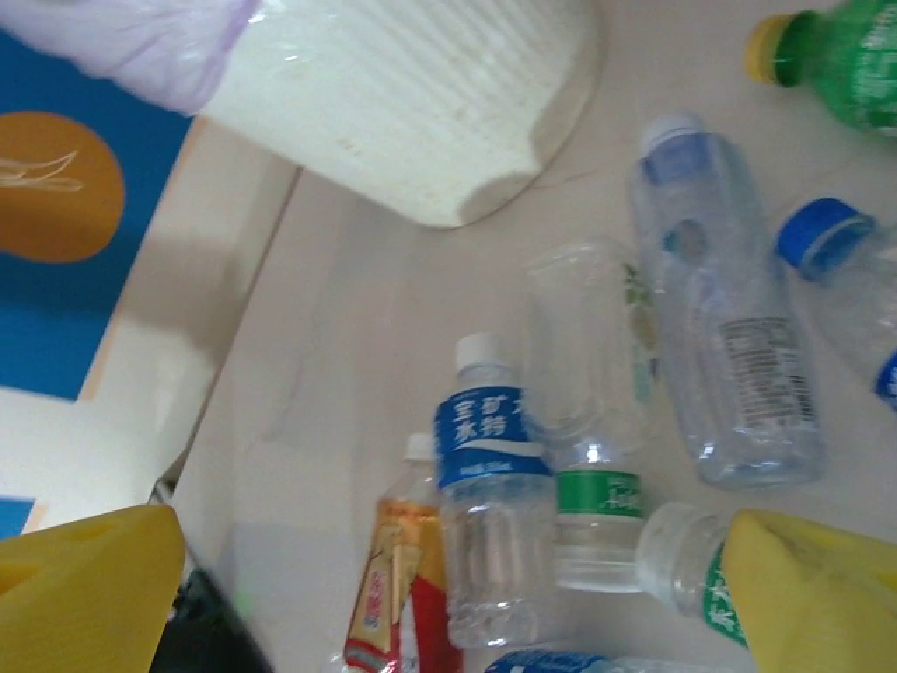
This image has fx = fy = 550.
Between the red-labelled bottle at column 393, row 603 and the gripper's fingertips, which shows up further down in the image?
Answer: the red-labelled bottle at column 393, row 603
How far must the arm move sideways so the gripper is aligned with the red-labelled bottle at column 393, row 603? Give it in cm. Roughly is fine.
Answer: 3 cm left
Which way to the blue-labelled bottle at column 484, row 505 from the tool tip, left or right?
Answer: right
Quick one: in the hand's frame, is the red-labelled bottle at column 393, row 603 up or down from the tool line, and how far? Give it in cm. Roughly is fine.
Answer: 18 cm down
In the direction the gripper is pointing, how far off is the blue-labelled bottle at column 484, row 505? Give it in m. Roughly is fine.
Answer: 0.13 m
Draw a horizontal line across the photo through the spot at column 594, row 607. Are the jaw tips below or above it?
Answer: above
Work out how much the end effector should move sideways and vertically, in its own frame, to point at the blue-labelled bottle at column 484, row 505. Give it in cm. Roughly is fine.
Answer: 2 cm right; 12 cm down
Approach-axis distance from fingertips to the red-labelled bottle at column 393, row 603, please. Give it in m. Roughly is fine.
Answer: 0.12 m
